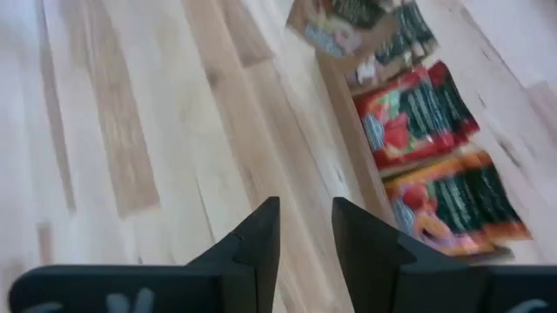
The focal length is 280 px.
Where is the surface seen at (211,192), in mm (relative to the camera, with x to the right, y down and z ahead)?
(-70, 35, 290)

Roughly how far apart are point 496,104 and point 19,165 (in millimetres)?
524

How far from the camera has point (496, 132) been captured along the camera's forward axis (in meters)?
0.281

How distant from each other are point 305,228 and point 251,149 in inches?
3.81

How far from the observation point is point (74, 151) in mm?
317

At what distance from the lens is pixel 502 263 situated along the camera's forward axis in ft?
0.641

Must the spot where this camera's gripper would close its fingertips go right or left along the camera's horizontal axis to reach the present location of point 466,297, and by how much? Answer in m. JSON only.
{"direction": "right", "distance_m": 0.016}

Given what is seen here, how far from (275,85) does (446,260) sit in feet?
0.916

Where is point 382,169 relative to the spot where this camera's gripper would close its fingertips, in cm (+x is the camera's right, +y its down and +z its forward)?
(7.6, -1.0, 12.8)

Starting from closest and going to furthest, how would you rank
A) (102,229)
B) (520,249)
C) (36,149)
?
(520,249)
(102,229)
(36,149)

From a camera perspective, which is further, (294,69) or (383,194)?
(294,69)

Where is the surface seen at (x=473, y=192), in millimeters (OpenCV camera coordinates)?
(142, 25, 207)

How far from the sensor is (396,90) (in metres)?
0.238

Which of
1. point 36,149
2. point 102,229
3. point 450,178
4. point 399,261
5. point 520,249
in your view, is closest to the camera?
point 399,261

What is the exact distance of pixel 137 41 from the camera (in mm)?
350

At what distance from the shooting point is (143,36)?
0.351m

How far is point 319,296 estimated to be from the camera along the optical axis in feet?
0.840

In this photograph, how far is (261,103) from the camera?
312 mm

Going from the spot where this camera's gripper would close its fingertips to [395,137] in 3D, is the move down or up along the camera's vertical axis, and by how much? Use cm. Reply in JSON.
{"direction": "up", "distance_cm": 3.6}

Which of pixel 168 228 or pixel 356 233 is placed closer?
pixel 356 233

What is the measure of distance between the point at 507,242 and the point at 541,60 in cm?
22.2

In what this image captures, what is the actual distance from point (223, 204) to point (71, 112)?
8.60 inches

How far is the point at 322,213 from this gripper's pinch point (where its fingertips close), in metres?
0.172

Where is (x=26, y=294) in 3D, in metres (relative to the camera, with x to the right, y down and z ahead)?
(-0.033, 0.018, 0.036)

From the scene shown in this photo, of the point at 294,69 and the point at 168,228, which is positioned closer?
the point at 168,228

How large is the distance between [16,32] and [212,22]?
0.266 metres

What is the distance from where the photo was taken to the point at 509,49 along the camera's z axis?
0.303 metres
